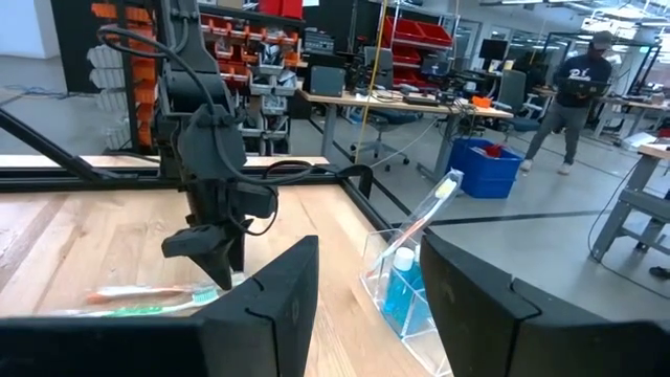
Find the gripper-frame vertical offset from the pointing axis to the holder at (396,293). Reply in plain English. You need 214 millimeters down.
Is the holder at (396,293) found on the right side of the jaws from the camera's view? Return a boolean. True
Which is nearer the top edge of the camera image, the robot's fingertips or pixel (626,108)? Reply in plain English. Pixel (626,108) is nearer the top of the camera image than the robot's fingertips.
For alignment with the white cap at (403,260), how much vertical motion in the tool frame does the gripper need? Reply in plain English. Move 172 millimeters down.
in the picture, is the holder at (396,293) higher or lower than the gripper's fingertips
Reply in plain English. The holder at (396,293) is lower in the picture.
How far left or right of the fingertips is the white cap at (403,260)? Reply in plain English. Close to 72 millimeters right.
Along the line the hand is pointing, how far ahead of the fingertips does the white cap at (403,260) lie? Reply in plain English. About 266 millimeters.
